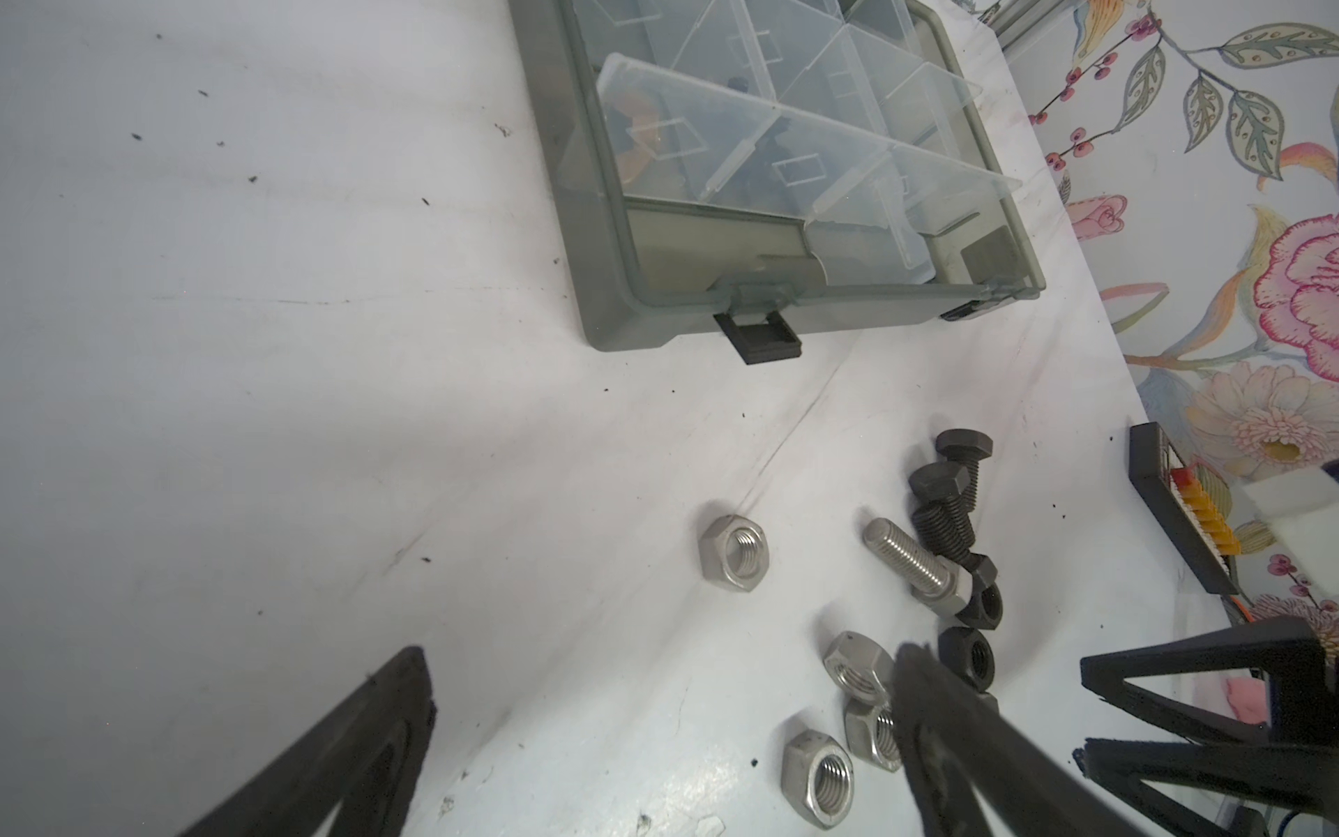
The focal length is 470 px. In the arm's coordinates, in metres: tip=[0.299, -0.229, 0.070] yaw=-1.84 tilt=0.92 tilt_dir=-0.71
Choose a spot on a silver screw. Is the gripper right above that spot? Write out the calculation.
Silver screw: at (913, 562)
Where the gripper would land: (560, 645)
Gap right in the picture ≈ 0.159 m
Gap up in the picture ≈ 0.025 m
Picture right, in the arm's axes = (cos(yaw), sin(yaw)) = (cos(-1.84), sin(-1.84)) = (-0.266, -0.964)
Picture up, in the arm's axes = (-sin(yaw), cos(yaw)) = (0.964, -0.266)
Move = gap right · picture right + gap up · picture up = 0.159 · (-0.266, -0.964) + 0.025 · (0.964, -0.266) = (-0.018, -0.160) m
Goal = tip + move = (0.299, -0.229) + (-0.018, -0.160) = (0.281, -0.389) m
Length of the move = √((-0.018)² + (-0.160)²) = 0.161 m
Lined up (within 0.02 m)? 0.161 ≥ 0.02, so no
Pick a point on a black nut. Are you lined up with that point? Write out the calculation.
Black nut: at (964, 649)
Where the gripper would land: (560, 645)
Gap right in the picture ≈ 0.191 m
Gap up in the picture ≈ -0.012 m
Picture right, in the arm's axes = (cos(yaw), sin(yaw)) = (cos(-1.84), sin(-1.84)) = (-0.266, -0.964)
Picture up, in the arm's axes = (-sin(yaw), cos(yaw)) = (0.964, -0.266)
Move = gap right · picture right + gap up · picture up = 0.191 · (-0.266, -0.964) + (-0.012) · (0.964, -0.266) = (-0.062, -0.181) m
Goal = tip + move = (0.299, -0.229) + (-0.062, -0.181) = (0.237, -0.410) m
Length of the move = √((-0.062)² + (-0.181)²) = 0.191 m
Lined up (within 0.02 m)? 0.191 ≥ 0.02, so no
